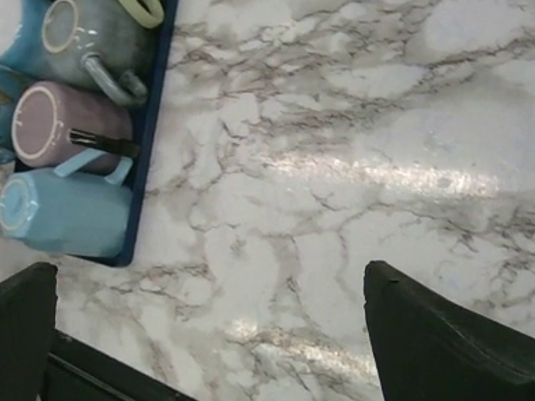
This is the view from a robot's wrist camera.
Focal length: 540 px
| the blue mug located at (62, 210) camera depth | 48 cm |
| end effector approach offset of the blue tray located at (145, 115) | 33 cm |
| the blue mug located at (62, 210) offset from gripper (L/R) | left 14 cm |
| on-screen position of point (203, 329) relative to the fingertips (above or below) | below |
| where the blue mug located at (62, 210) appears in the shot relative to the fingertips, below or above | above |
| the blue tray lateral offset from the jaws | left 8 cm |
